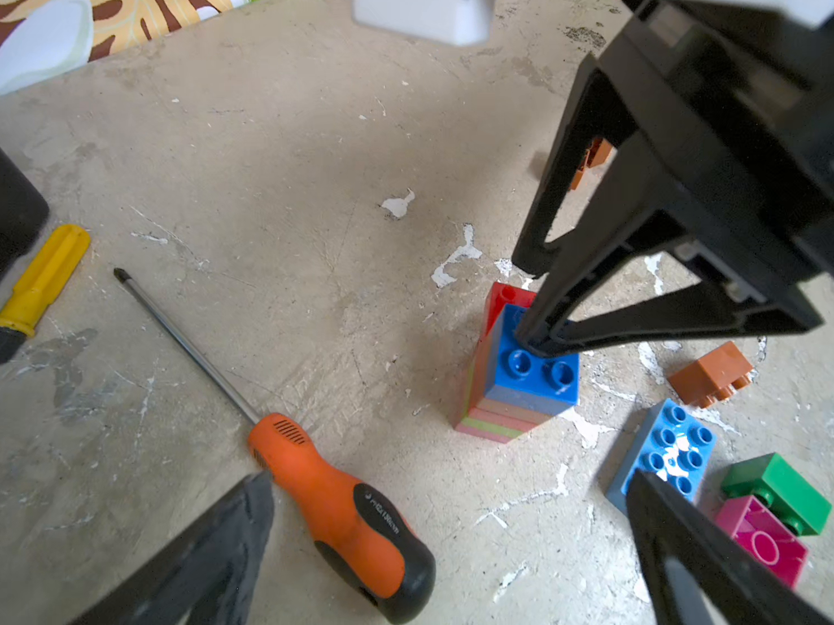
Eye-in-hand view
<question>Lining up with the orange screwdriver at (366, 541) — what's the left/right and up/down move for the gripper?
1) 37 millimetres right, then 76 millimetres down
2) 37 millimetres left, then 76 millimetres down
3) 37 millimetres left, then 76 millimetres up
4) 37 millimetres right, then 76 millimetres up</question>
<answer>2</answer>
<question>How distant is the yellow-handled screwdriver at (43, 280) from the gripper fingertips?
1) 278 millimetres
2) 500 millimetres</question>
<answer>1</answer>
<question>Which way is the blue brick at (671, 449) from the gripper, left or right?
1) left
2) right</question>
<answer>2</answer>
<question>Tool tip moves 56 millimetres along its heading. Still short of the orange screwdriver at (366, 541) afterwards?
1) No
2) Yes</question>
<answer>1</answer>
<question>what's the forward distance to the blue brick at (671, 449) from the fingertips along the gripper's pointing direction
1) 86 millimetres
2) 41 millimetres</question>
<answer>1</answer>
